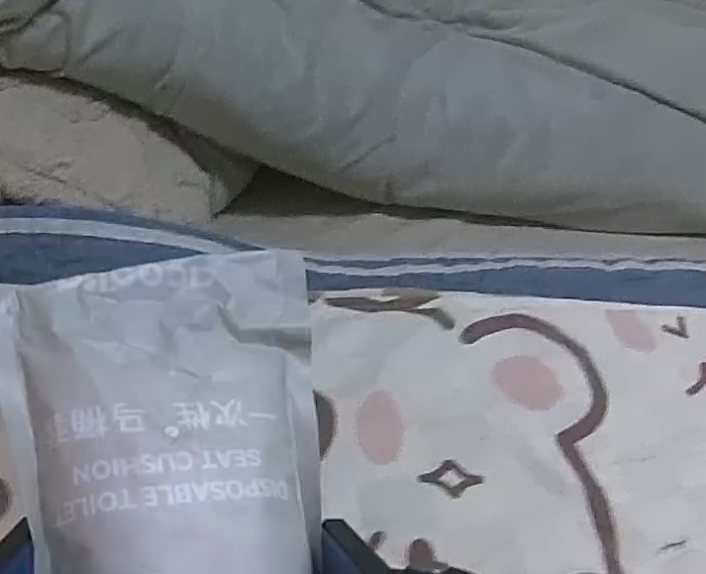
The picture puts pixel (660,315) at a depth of 515mm.
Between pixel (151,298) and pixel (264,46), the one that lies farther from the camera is pixel (264,46).
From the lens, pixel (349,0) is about 688mm away.
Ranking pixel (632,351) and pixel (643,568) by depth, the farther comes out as pixel (632,351).
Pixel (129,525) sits 119mm from the camera.
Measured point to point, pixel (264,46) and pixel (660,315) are 368mm apart.
